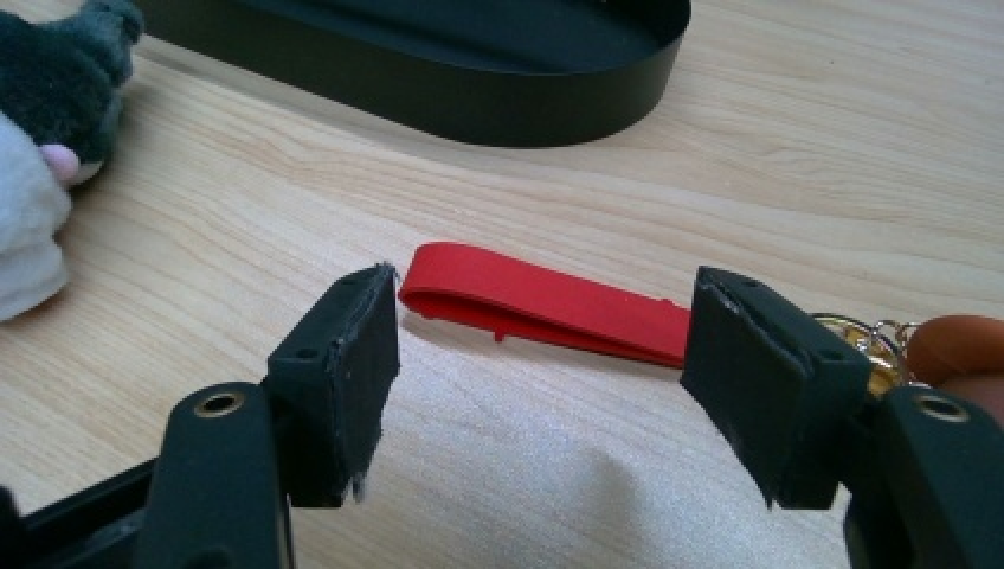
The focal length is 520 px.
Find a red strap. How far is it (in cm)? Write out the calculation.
Location: (472, 288)
Endpoints: (537, 341), (556, 272)
Apparent size = sqrt((556 - 537)^2 + (341 - 272)^2) = 72 px
Real size: about 1.9 cm
Distance from the camera = focal length * real size / apparent size = 520 * 1.9 / 72 = 13.7 cm
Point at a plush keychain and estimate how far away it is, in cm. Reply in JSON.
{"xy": [65, 58], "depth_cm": 15.3}
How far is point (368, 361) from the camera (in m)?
0.082
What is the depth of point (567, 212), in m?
0.174
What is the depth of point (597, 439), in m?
0.124
